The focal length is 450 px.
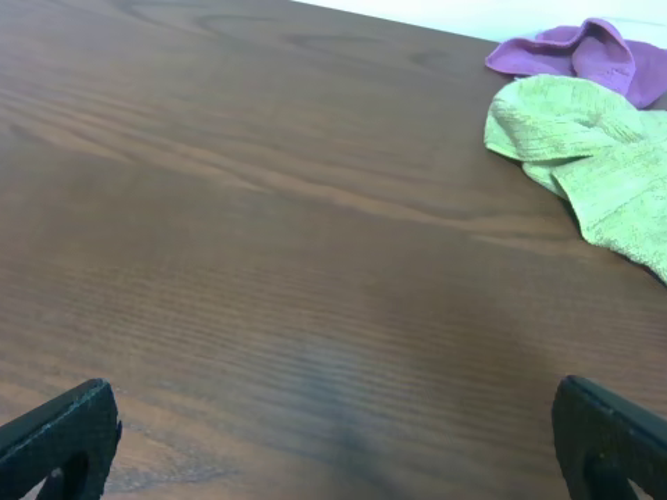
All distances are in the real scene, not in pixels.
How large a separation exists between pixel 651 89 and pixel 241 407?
19.73 inches

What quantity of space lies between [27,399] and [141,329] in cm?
5.8

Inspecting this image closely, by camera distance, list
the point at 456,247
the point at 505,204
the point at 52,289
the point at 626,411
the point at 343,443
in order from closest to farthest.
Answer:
the point at 626,411 < the point at 343,443 < the point at 52,289 < the point at 456,247 < the point at 505,204

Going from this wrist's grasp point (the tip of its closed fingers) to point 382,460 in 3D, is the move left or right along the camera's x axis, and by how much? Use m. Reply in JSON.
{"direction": "right", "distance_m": 0.024}

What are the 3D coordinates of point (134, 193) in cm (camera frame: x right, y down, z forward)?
(-13.5, -3.8, 30.3)

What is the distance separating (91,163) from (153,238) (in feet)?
0.292

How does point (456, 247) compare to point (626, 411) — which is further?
point (456, 247)

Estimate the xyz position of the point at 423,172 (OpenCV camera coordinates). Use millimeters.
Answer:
(71, -61, 357)

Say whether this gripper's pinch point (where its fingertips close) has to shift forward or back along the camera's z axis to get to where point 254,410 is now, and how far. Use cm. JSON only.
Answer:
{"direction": "forward", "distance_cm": 12.4}

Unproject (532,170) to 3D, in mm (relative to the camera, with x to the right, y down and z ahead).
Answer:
(158, -63, 359)

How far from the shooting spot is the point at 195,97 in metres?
0.387

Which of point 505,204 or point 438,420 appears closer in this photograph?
point 438,420

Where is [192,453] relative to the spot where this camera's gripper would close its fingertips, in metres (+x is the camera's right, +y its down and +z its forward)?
(-0.062, 0.058, 0.107)

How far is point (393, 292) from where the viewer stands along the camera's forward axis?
27.6cm

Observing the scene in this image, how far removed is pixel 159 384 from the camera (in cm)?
22.1

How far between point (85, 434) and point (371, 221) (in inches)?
9.76

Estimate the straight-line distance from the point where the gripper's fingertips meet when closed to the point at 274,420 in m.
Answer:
0.134

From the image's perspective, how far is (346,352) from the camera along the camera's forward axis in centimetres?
24.6

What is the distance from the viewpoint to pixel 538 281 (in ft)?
0.974

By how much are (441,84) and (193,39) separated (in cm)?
25.6

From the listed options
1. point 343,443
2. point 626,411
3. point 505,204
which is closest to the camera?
point 626,411

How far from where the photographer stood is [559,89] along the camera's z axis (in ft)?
1.381

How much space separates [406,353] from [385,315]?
0.083ft

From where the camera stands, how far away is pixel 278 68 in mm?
437

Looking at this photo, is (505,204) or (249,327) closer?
(249,327)

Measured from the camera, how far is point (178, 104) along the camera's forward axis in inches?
14.88

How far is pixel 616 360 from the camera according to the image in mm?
263
